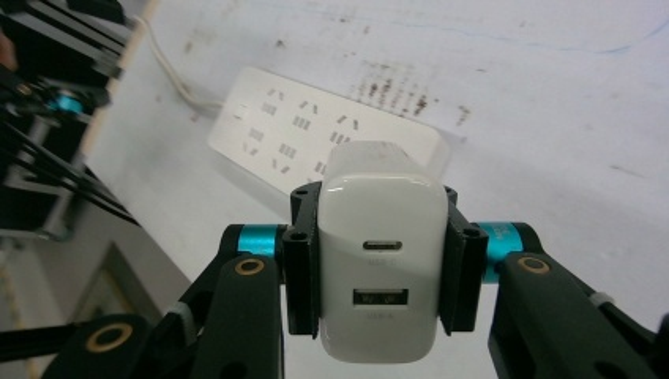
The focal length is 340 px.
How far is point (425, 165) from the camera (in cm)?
21.4
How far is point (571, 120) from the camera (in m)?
0.204
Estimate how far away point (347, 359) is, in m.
0.090
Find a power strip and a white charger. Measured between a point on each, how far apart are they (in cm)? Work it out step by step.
Power strip: at (284, 122), depth ≈ 28.6 cm
White charger: at (382, 201), depth ≈ 7.8 cm
Gap across the image ≈ 7.8 cm
Depth gap = 28.6 − 7.8 = 20.8 cm
Distance = √(gap across the image² + depth gap²) = √(7.8² + 20.8²) = 22.2 cm
